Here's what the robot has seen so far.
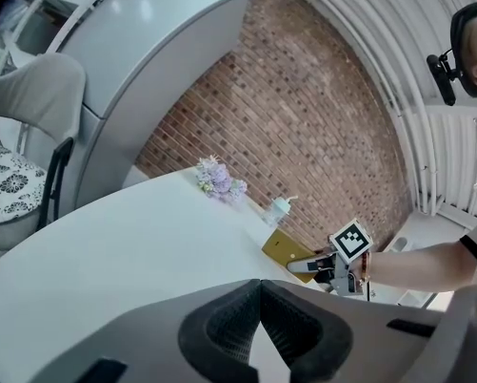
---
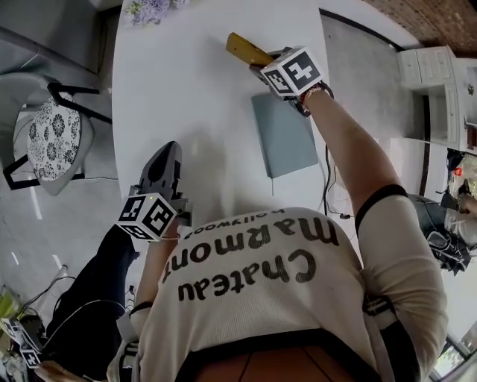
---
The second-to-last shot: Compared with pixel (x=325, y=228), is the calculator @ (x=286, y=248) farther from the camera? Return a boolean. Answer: false
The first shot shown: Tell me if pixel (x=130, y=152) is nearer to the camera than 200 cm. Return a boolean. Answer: true
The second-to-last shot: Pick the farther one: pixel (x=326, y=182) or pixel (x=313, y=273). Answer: pixel (x=326, y=182)
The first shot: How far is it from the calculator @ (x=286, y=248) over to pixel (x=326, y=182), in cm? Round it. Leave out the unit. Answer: 118
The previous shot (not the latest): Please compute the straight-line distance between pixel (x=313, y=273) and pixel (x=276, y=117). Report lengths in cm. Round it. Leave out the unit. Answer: 109
